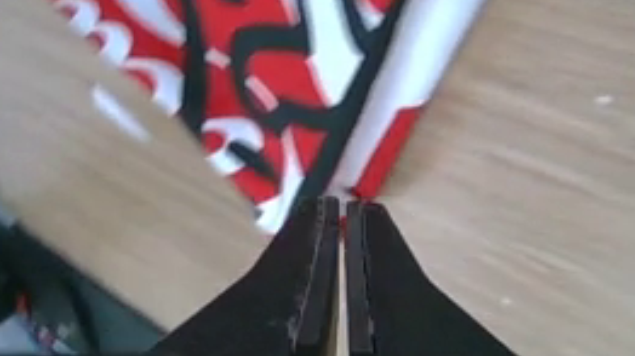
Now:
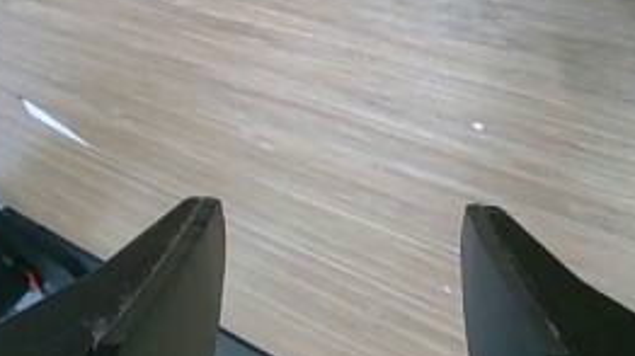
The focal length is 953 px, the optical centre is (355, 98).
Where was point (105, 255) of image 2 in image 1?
[112, 280]
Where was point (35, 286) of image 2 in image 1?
[22, 308]
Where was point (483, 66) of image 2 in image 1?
[632, 31]
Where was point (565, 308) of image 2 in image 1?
on the gripper
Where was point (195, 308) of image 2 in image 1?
on the gripper
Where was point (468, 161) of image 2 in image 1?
[583, 141]
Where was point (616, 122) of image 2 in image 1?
out of view
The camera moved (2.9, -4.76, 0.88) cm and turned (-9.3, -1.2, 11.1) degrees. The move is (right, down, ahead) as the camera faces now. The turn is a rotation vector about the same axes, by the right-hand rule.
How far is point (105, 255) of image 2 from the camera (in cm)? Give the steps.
Match in image 1: (112, 280)
Lens distortion: small
With the camera's turn undone = (112, 280) rotated by (9.3, 1.2, -11.1) degrees = (162, 164)
Shift in y = 164 - 255 = -91 px
Pixels from centre = 164 - 98 = 66 px
Depth = (focal length * move down - pixels from centre * move ahead) / shift = (953 * (-4.76) - 66 * 0.88) / (-91) = (-4536.28 - 58.08) / (-91) = -4594.36 / (-91) = 50.5 cm
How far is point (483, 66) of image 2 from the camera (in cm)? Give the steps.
Match in image 1: (632, 31)
Lens distortion: small
With the camera's turn undone = (632, 31) rotated by (9.3, 1.2, -11.1) degrees = (628, -184)
Shift in y = -184 - 66 = -250 px
Pixels from centre = -184 - 98 = -282 px
Depth = (focal length * move down - pixels from centre * move ahead) / shift = (953 * (-4.76) - (-282) * 0.88) / (-250) = (-4536.28 - (-248.16)) / (-250) = -4288.12 / (-250) = 17.2 cm
